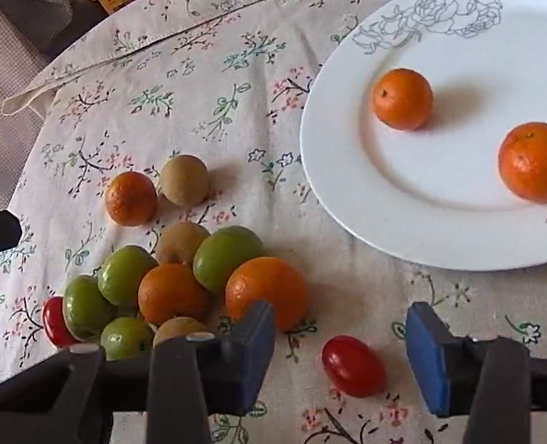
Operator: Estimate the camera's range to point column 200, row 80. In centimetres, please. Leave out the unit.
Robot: 35.8
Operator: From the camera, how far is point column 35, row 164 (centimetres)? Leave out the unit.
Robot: 40.3
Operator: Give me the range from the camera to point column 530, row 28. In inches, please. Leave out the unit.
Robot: 9.7
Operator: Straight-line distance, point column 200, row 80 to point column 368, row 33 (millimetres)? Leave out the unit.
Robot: 125
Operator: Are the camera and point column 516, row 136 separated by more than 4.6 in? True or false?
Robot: true
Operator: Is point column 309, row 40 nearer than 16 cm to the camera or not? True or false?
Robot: false
